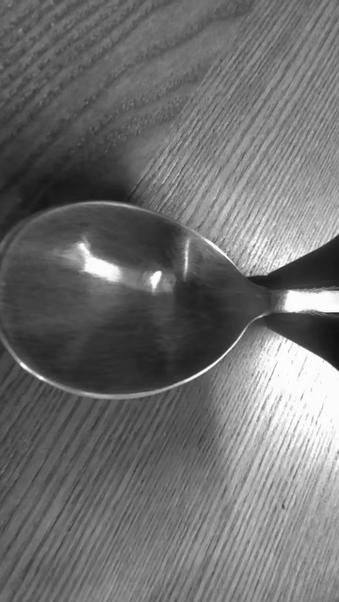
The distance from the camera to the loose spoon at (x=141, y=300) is 3.0 inches.
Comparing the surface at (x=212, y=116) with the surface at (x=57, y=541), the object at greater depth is the surface at (x=212, y=116).
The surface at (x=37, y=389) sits 2.7 inches from the camera.
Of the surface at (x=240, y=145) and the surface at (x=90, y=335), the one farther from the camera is the surface at (x=240, y=145).
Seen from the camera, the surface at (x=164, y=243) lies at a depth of 3.1 inches.
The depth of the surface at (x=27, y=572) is 2.6 inches.
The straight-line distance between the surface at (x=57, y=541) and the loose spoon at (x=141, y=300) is 2.3 inches.
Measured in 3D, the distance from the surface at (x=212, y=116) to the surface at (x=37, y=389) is 3.6 inches.
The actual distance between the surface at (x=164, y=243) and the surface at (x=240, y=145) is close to 1.8 inches.
